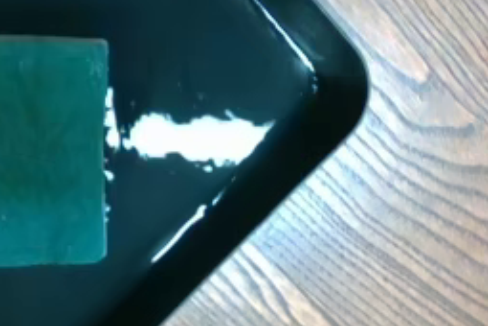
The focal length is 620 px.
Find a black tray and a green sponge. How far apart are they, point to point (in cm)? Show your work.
Black tray: pixel (295, 58), depth ≈ 28.9 cm
Green sponge: pixel (39, 146), depth ≈ 24.4 cm
Gap in the image plane ≈ 11.8 cm
Depth gap = 28.9 − 24.4 = 4.5 cm
Distance = √(gap in the image plane² + depth gap²) = √(11.8² + 4.5²) = 12.6 cm
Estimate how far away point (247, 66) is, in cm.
28.6
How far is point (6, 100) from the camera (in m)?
0.238
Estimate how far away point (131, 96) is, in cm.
27.9
